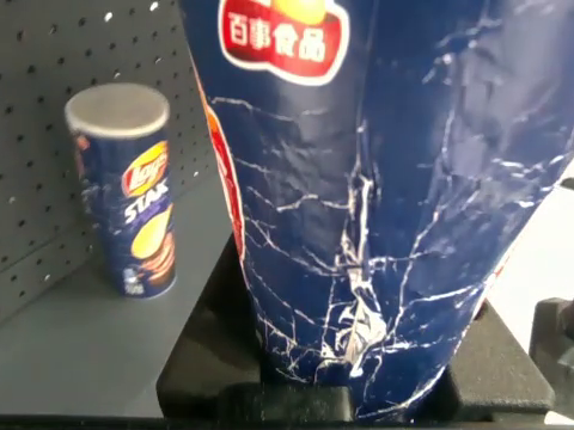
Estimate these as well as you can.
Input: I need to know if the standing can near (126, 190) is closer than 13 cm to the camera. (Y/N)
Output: N
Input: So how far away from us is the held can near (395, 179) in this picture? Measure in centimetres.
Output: 4.6 cm
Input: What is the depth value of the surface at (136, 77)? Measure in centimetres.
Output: 38.8 cm
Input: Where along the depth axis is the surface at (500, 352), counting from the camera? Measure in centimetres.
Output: 7.5 cm
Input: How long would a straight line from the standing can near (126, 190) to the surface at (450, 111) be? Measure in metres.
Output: 0.303 m
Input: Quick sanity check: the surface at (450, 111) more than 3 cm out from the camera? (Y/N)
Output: Y
